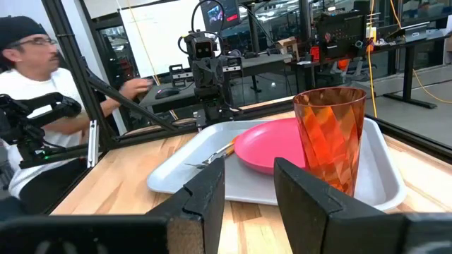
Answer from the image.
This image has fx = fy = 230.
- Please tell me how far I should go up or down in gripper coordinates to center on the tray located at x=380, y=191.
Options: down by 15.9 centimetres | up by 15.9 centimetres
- down by 15.9 centimetres
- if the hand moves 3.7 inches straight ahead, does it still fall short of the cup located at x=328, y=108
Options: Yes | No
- Yes
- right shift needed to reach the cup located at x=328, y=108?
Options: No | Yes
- Yes
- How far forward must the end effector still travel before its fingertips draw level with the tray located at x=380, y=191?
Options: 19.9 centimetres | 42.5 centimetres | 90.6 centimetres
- 19.9 centimetres
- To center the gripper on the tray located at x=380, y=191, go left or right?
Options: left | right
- right
